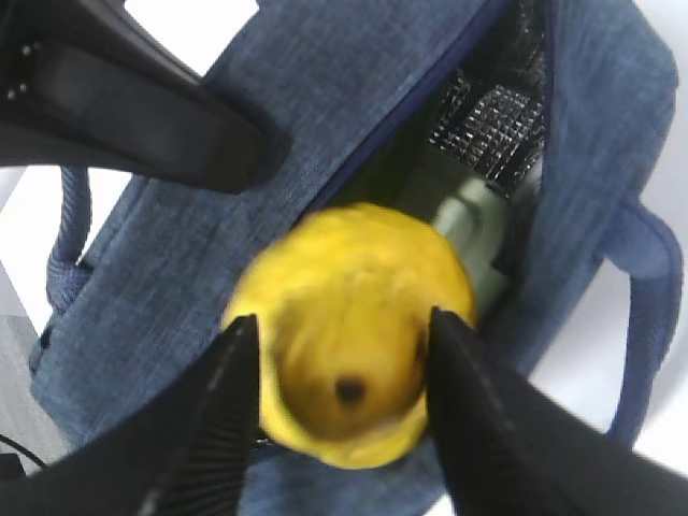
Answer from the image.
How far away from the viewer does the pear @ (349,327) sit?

4.5 inches

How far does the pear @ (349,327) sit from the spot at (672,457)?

8.5 inches

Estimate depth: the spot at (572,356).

10.9 inches

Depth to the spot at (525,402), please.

3.2 inches

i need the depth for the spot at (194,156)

5.7 inches

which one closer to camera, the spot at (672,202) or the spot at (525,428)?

The spot at (525,428)

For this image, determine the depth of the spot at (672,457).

9.7 inches

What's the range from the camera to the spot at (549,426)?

3.0 inches

